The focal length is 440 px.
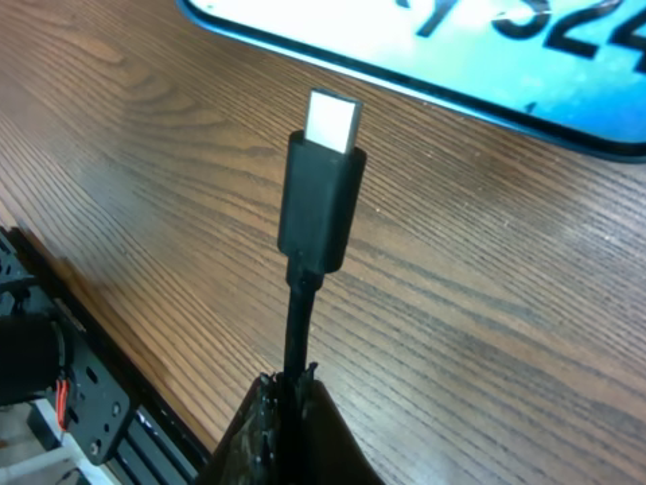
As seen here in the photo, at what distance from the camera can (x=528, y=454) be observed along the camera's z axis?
0.22 metres

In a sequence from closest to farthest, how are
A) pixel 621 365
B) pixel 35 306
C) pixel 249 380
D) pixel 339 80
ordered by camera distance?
pixel 621 365
pixel 339 80
pixel 249 380
pixel 35 306

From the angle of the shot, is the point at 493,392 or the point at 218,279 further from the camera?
the point at 218,279

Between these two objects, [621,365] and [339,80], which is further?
[339,80]

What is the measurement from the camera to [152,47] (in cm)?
34.7

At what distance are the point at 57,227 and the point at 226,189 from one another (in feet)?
0.67

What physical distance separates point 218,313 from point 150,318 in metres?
0.07

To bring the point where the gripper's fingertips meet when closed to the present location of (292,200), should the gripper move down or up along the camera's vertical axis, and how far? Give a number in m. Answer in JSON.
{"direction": "up", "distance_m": 0.043}

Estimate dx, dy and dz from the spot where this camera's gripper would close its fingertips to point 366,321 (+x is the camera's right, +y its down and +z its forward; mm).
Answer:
(30, 11, 161)

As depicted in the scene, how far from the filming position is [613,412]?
0.20 metres

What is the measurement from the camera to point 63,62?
1.317 feet

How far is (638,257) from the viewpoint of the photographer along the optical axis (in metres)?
0.20

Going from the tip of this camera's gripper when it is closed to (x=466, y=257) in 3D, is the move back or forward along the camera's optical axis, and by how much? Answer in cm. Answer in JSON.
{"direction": "forward", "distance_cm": 13.8}

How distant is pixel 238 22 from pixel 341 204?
36 millimetres

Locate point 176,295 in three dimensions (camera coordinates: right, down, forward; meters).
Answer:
(-0.110, 0.040, 0.323)

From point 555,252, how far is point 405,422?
0.12 meters

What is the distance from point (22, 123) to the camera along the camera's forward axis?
431 millimetres

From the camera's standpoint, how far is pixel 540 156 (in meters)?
0.22

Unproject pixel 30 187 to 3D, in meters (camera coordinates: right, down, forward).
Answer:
(-0.294, -0.055, 0.420)

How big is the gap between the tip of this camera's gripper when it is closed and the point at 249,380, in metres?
0.21

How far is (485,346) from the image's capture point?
0.744ft

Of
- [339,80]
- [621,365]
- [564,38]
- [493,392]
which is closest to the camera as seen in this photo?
[564,38]

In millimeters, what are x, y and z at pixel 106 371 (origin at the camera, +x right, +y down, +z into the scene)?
(-164, 97, 321)

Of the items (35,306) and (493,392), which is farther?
(35,306)

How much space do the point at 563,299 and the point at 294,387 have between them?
6.74 inches

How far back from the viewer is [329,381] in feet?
0.87

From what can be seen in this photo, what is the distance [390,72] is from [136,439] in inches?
13.33
